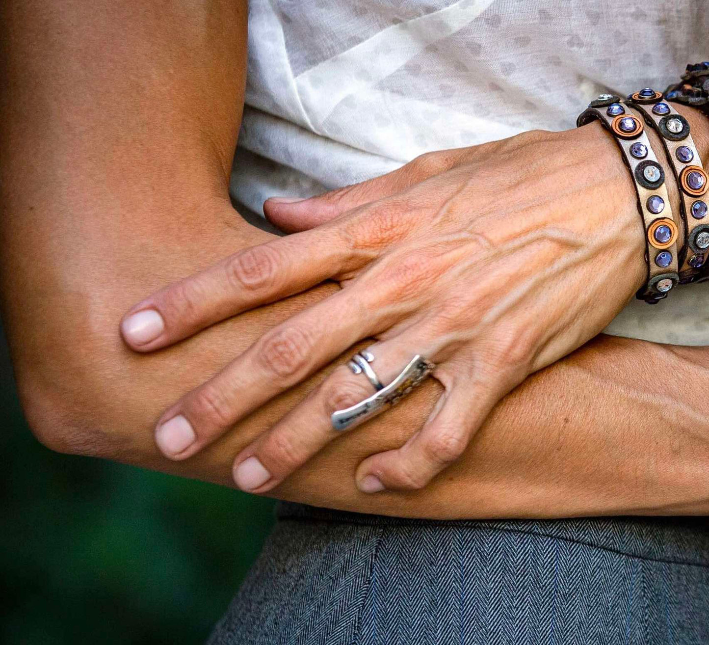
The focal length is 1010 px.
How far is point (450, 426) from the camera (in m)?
0.321
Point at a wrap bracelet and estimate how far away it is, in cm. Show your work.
Position in the image: (643, 191)
Edge pixels: (612, 94), (671, 287)
Size in the image = √((671 − 612)² + (287 − 94)²) = 202 px
Real size ≈ 6.9 cm
Depth = focal length × real size / size in the image = 1010 × 6.9 / 202 = 34.5 cm
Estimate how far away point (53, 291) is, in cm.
32.5
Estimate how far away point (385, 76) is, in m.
0.381
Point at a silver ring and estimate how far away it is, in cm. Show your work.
Position in the image: (383, 393)
Edge pixels: (332, 426), (430, 362)
Size in the image = √((430 − 332)² + (426 − 362)²) = 117 px
Real size ≈ 3.7 cm
Depth = focal length × real size / size in the image = 1010 × 3.7 / 117 = 31.9 cm
